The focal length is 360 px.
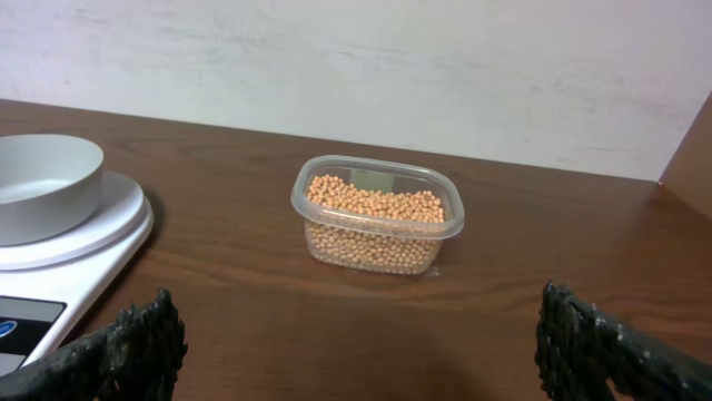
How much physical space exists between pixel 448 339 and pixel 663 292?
26.1cm

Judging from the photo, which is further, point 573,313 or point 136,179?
point 136,179

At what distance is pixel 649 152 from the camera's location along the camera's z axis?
0.617 m

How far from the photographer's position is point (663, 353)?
0.063 meters

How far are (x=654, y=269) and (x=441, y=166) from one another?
0.296 meters

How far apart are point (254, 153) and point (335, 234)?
0.900 ft

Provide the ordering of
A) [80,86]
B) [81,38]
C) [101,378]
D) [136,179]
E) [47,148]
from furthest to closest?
[80,86] → [81,38] → [136,179] → [47,148] → [101,378]

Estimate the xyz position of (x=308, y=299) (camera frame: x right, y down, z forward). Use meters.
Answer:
(-0.038, 0.087, 0.313)

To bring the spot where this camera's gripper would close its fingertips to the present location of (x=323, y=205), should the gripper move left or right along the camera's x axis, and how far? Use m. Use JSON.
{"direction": "left", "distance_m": 0.025}

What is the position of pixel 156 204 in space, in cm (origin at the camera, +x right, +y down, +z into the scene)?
(-22.1, 0.6, 40.4)

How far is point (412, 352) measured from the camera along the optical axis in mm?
278

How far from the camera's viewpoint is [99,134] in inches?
21.25

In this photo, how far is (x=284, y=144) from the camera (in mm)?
579

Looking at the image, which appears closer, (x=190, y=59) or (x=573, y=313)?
(x=573, y=313)

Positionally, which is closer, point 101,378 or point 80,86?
point 101,378

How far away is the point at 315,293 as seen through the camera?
12.54 inches

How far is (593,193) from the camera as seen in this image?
22.25 inches

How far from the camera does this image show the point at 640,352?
6.5 centimetres

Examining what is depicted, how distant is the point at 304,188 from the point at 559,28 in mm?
462

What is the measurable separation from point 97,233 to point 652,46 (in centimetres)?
74.6

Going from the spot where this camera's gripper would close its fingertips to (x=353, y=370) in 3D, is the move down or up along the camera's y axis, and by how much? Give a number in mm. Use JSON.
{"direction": "down", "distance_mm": 89}

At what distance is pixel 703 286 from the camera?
39.4cm

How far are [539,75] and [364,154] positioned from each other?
0.297 meters

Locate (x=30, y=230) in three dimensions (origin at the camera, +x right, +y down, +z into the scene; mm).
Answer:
(-235, 23, 260)

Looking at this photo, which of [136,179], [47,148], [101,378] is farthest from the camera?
[136,179]

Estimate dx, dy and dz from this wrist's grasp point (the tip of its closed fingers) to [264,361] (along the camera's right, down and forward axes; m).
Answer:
(-0.063, 0.082, 0.164)

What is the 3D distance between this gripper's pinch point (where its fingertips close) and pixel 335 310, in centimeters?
21.9
